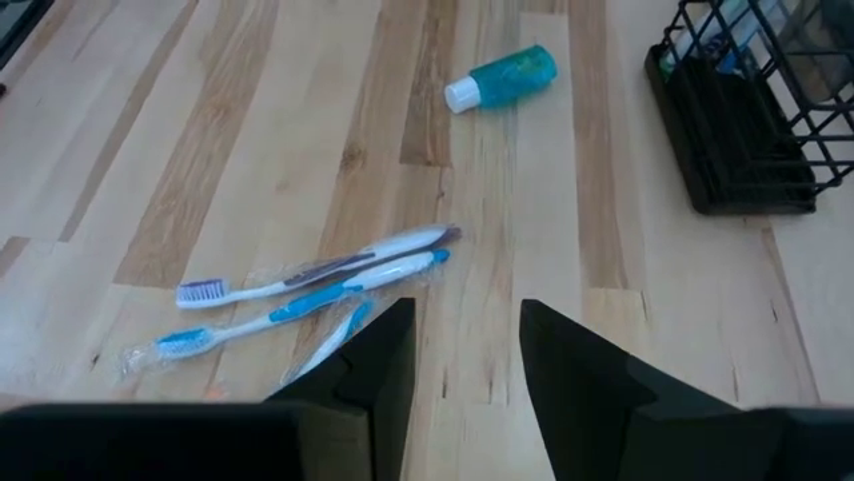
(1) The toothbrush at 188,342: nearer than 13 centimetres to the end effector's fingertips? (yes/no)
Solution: no
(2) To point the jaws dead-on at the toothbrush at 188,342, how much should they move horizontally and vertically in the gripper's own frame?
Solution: left by 15.1 centimetres, down by 8.9 centimetres
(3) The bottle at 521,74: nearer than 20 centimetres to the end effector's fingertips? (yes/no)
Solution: no
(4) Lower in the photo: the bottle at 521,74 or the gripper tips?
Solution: the gripper tips
